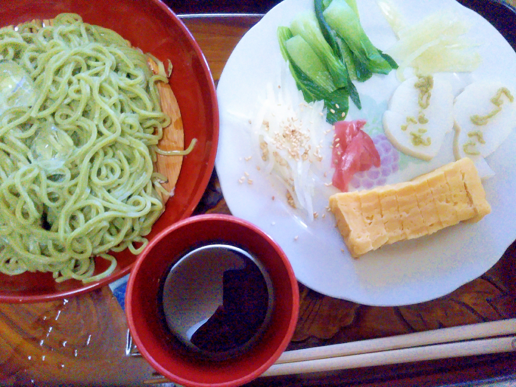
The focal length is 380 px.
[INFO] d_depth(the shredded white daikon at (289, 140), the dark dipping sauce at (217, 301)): 4.1cm
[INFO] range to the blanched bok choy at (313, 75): 25.4cm
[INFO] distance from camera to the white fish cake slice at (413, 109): 25.6cm
